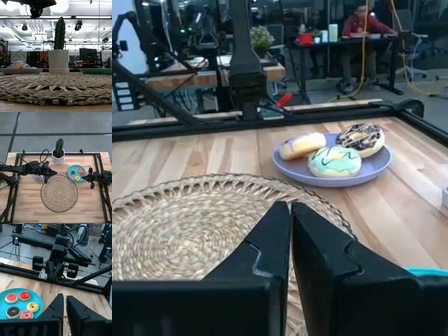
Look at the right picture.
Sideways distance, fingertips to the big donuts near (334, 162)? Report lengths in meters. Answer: 0.093 m right
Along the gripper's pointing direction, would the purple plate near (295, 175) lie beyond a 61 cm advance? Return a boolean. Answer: false
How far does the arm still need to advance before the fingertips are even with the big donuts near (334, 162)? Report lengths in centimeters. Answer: 34.4 cm
